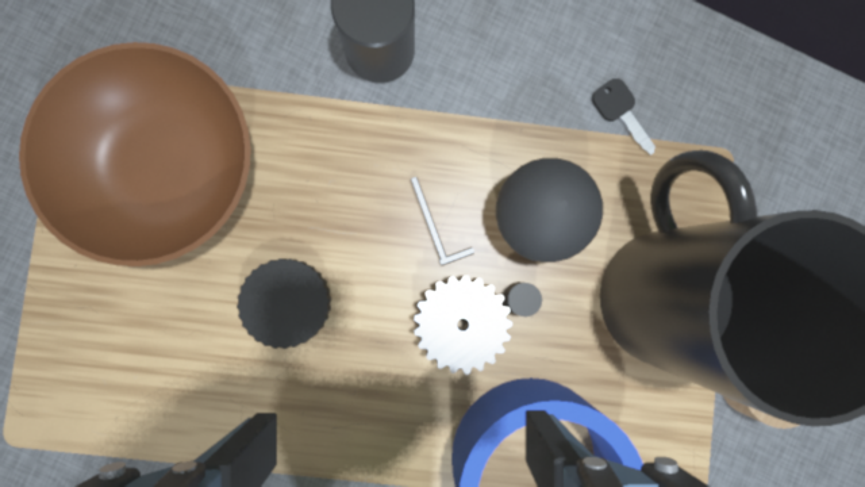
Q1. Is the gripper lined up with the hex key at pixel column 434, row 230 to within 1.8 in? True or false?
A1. false

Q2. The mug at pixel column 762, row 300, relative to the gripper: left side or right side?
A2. right

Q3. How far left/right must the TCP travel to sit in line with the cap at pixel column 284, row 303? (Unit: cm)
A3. 7.4 cm left

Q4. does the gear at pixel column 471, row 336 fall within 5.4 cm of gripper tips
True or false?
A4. false

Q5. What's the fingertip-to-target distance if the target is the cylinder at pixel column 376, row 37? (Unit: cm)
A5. about 18.9 cm

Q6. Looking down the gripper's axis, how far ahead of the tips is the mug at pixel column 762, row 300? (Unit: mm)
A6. about 117 mm

